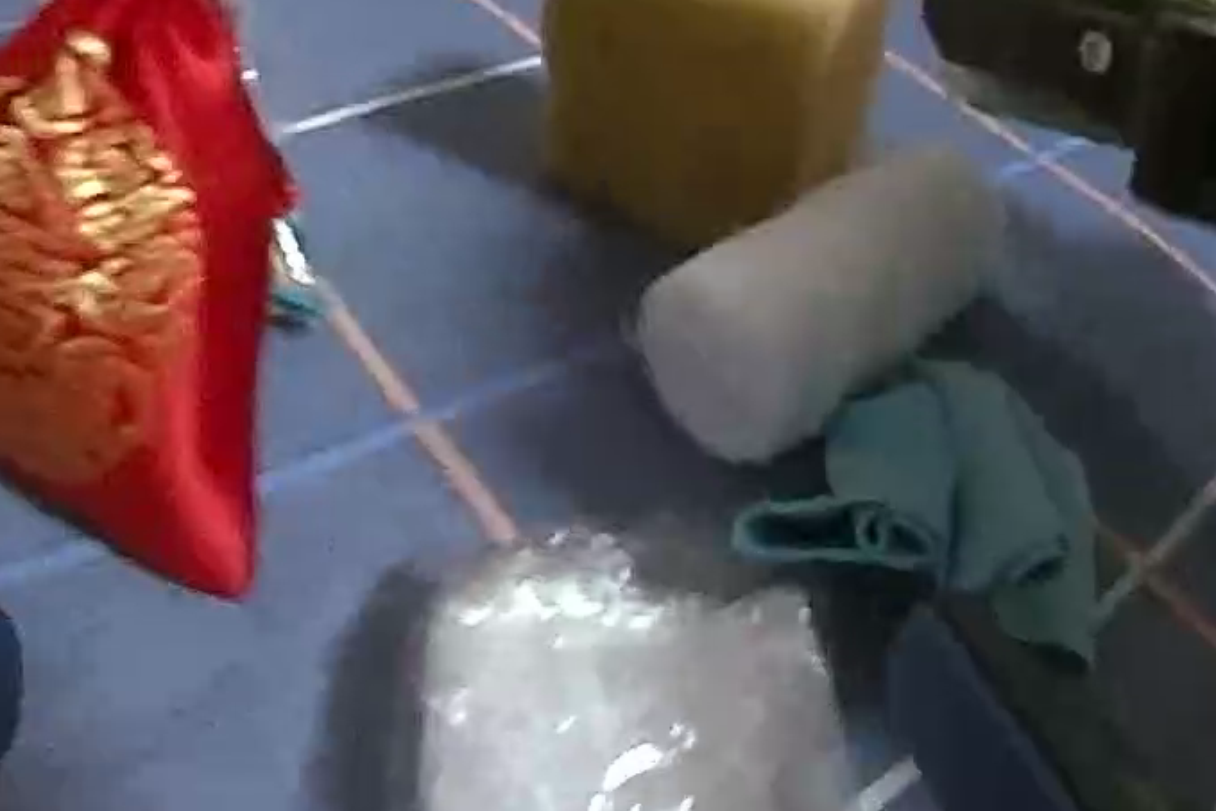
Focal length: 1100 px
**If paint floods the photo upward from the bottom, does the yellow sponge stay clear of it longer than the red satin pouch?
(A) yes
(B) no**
(A)

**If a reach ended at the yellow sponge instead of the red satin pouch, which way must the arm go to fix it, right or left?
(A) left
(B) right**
(A)

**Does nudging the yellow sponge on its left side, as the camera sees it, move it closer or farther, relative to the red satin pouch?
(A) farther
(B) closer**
(A)

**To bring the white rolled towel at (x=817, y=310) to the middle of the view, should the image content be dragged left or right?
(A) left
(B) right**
(A)

